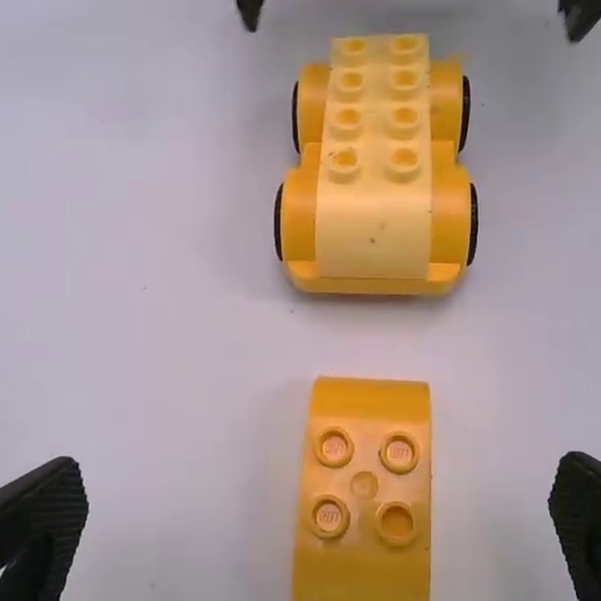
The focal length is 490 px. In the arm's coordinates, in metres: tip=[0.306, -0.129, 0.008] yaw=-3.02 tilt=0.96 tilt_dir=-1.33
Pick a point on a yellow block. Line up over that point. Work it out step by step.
Yellow block: at (363, 532)
Spot straight below the gripper: (335, 495)
Offset right in the image ≈ 0.006 m
Offset up in the image ≈ -0.009 m
Image right, in the arm's axes = (cos(yaw), sin(yaw)) = (cos(-3.02), sin(-3.02)) = (-0.993, -0.121)
Image up, in the arm's axes = (-sin(yaw), cos(yaw)) = (0.121, -0.993)
Move = offset right · image right + offset up · image up = 0.006 · (-0.993, -0.121) + (-0.009) · (0.121, -0.993) = (-0.007, 0.008) m
New position = tip + move = (0.306, -0.129) + (-0.007, 0.008) = (0.299, -0.121) m
Distance to move = √((-0.007)² + 0.008²) = 0.011 m
Lined up before the move (within 0.02 m)? 0.011 < 0.02, so yes
